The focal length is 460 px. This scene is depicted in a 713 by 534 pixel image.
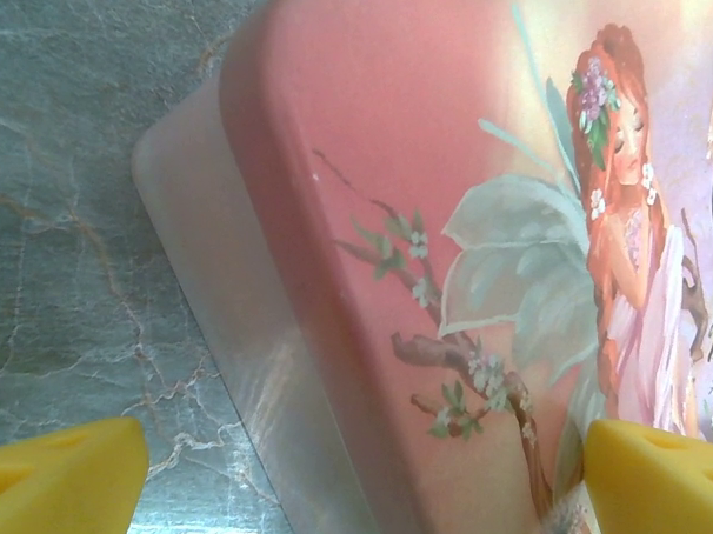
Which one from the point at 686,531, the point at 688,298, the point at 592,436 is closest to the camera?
the point at 686,531

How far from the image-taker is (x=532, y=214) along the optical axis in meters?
0.07

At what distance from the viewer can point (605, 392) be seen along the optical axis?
91mm

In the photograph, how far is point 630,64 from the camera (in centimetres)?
8.6

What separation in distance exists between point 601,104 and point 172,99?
0.10 m

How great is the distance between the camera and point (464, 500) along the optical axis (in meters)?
0.07

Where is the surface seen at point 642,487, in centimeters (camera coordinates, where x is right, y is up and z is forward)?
(4.6, -3.6, 7.4)

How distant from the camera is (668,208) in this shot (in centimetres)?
10.0

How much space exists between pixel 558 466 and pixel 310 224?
6.7 cm

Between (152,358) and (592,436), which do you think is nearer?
(592,436)

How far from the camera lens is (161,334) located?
4.78 inches

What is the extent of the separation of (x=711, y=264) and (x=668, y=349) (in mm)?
32

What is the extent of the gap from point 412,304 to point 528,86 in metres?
0.04

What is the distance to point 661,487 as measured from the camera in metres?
0.07

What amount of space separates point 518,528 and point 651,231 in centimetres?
6.5

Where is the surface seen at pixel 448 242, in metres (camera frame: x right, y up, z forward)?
(0.013, 0.003, 0.064)

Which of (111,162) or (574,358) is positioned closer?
(574,358)

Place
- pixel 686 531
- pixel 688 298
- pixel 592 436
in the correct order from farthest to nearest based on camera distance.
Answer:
1. pixel 688 298
2. pixel 592 436
3. pixel 686 531

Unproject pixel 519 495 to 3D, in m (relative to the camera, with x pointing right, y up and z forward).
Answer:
(0.027, -0.038, 0.076)

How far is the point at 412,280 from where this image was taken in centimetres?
6.0

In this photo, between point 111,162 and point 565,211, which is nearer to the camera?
point 565,211

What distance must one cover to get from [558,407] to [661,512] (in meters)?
0.02

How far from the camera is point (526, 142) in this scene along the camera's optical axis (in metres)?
0.07
